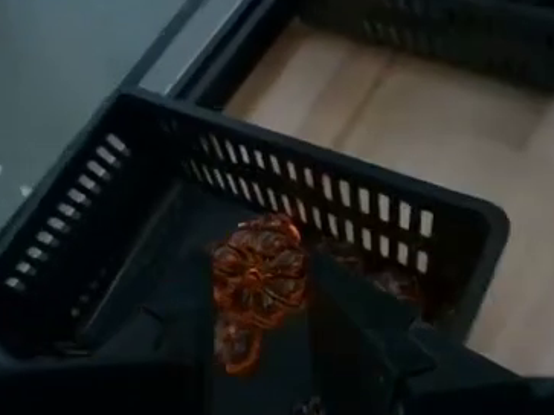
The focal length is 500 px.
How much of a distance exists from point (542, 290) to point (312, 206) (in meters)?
0.08

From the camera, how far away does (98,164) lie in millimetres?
198

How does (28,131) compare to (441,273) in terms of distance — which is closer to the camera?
(441,273)

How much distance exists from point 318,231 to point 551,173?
0.09 metres

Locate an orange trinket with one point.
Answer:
(257,272)

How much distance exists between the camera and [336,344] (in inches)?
3.27

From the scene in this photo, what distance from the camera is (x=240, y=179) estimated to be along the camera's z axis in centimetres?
20.1

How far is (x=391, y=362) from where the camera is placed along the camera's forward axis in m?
0.07

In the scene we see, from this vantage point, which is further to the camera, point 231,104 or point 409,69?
point 231,104

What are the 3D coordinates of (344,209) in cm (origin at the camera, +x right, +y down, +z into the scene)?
(2.3, 0.1, 17.4)

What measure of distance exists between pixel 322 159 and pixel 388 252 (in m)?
0.04

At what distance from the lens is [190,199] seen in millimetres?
228

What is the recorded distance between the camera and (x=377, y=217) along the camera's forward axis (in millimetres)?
166

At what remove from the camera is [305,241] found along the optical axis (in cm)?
20.5

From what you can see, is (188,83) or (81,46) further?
(81,46)

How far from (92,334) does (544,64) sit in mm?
210

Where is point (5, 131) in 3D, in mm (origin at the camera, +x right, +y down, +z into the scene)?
(-901, -250, 1563)

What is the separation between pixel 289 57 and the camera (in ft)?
0.83
